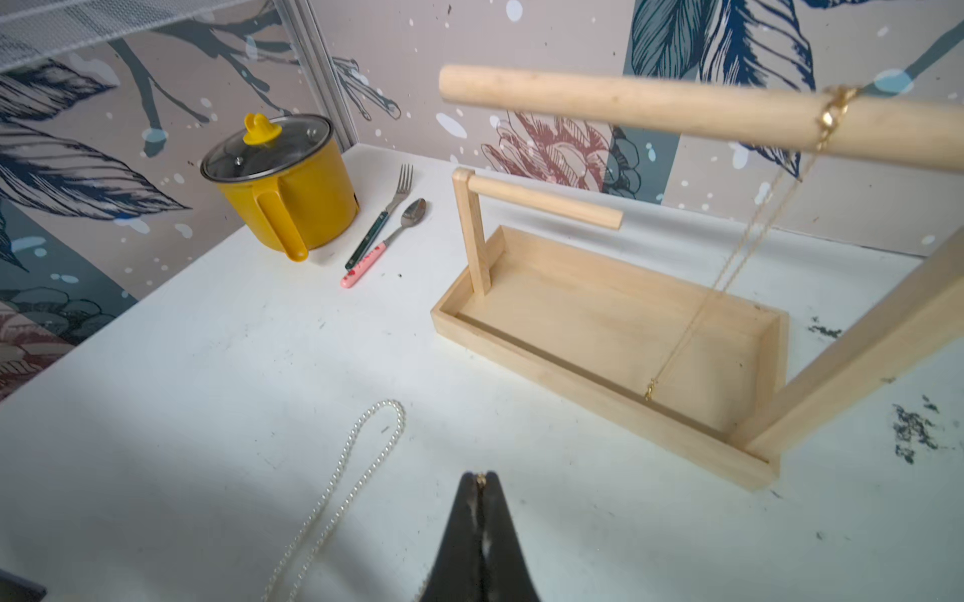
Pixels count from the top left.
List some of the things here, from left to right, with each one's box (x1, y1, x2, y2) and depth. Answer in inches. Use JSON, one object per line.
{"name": "yellow pot", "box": [200, 114, 358, 261], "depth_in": 16.3}
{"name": "pink handled spoon", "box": [340, 198, 427, 288], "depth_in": 19.9}
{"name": "fork with dark handle", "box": [345, 164, 413, 270], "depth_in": 22.3}
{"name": "wooden jewelry stand", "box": [432, 67, 964, 490], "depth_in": 14.2}

